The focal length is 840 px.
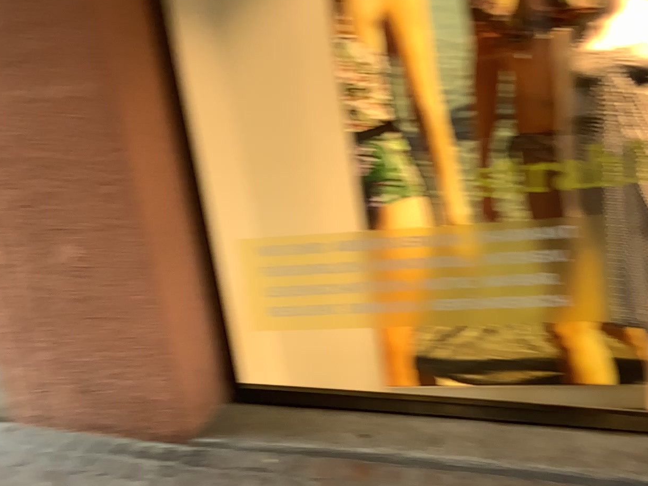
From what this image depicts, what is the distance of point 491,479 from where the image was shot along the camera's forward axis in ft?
7.85

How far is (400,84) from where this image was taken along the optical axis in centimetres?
314

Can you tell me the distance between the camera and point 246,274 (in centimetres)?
279

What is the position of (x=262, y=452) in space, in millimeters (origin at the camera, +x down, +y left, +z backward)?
(658, 193, -2633)

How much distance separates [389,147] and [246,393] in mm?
1069

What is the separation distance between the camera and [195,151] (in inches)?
132

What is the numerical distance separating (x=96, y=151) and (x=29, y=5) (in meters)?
0.43

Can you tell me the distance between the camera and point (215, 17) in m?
3.31

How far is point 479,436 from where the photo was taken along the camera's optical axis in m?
2.54

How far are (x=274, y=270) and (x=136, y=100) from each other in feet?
2.23

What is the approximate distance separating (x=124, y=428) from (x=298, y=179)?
122cm

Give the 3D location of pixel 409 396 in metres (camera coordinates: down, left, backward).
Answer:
(0.52, -0.28, -2.79)

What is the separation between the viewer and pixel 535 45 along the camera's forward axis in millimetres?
2864

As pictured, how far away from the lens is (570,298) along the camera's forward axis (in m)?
2.73

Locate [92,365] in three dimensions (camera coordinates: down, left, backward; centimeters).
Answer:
(39, 74, -271)

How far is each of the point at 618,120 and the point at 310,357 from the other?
1.60m

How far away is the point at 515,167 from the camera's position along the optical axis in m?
3.06

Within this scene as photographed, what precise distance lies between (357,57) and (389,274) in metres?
0.96
